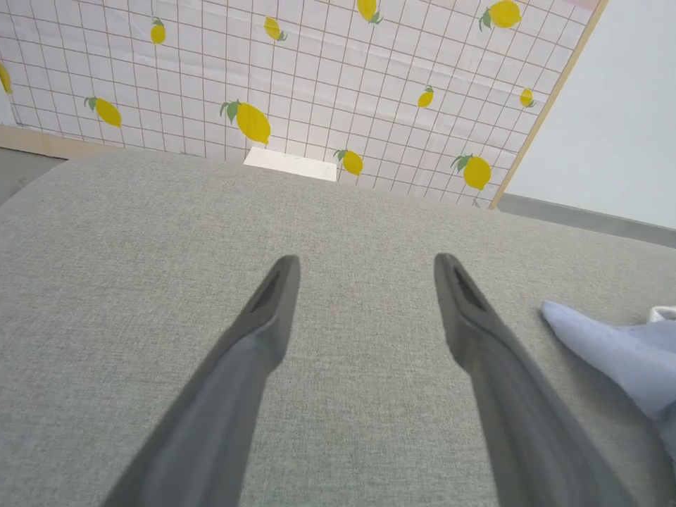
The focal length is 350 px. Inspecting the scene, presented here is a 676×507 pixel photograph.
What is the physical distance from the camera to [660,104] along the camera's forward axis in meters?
0.891

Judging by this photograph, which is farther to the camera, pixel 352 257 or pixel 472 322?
pixel 352 257

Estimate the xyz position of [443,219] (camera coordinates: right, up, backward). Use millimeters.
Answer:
(109, 36, -357)

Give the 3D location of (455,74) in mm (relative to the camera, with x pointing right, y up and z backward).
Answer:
(246, 375, -703)

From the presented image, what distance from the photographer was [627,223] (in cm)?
117.3

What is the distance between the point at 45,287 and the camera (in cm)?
20.6

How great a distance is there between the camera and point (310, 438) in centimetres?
16.7

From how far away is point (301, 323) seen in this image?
8.50 inches

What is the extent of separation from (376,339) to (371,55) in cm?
65.4

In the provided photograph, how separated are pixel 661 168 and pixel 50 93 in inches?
65.55

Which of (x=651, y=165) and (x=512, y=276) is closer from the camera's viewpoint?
(x=512, y=276)

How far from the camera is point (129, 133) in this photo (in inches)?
31.49

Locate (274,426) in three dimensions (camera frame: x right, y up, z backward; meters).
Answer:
(-0.030, -0.082, -0.169)

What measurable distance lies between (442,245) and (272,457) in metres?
0.222

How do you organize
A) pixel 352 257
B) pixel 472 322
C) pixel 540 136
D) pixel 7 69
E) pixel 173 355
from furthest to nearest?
pixel 540 136 > pixel 7 69 > pixel 352 257 > pixel 173 355 > pixel 472 322

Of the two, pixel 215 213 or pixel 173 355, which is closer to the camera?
pixel 173 355

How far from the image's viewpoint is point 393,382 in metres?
0.197

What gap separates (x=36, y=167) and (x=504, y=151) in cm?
109.8

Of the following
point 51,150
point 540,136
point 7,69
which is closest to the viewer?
point 7,69

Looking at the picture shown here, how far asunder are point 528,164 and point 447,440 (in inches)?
41.16

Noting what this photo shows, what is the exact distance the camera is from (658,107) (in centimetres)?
89.6

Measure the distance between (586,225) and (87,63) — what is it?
1.479 metres

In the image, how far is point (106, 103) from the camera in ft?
2.480
